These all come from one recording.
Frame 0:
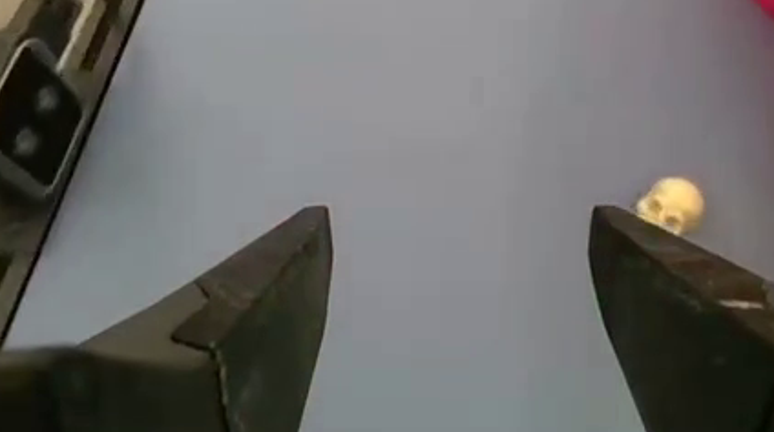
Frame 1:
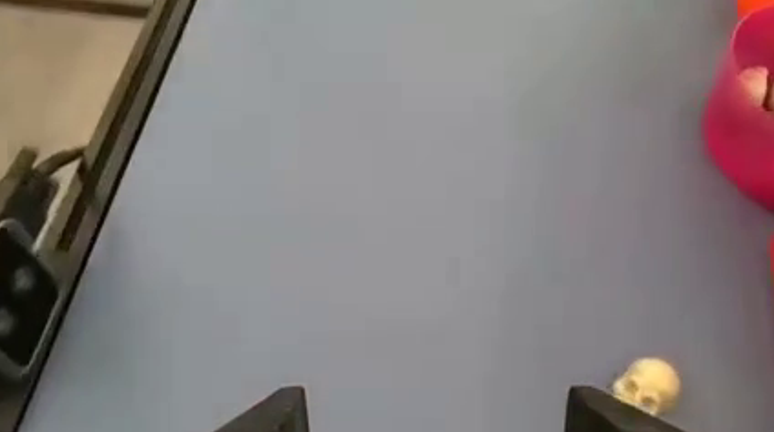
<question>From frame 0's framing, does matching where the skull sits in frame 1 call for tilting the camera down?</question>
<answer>no</answer>
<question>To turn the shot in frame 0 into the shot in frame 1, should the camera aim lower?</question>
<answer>no</answer>
